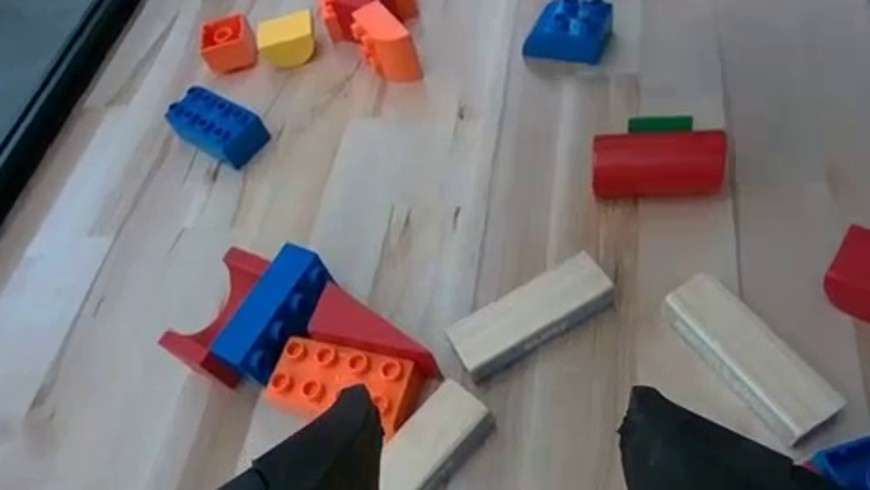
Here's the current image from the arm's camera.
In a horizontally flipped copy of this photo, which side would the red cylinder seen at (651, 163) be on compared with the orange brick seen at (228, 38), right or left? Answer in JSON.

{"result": "left"}

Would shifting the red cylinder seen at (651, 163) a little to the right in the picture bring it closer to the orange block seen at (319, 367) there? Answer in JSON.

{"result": "no"}

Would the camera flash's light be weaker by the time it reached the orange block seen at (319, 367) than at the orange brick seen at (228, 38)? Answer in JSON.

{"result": "no"}

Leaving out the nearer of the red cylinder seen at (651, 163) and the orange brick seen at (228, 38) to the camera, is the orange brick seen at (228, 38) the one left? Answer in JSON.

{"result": "yes"}

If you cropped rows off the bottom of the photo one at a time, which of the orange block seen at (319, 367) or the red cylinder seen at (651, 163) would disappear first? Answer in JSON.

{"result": "the orange block"}

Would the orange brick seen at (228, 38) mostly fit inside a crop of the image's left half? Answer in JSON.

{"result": "yes"}

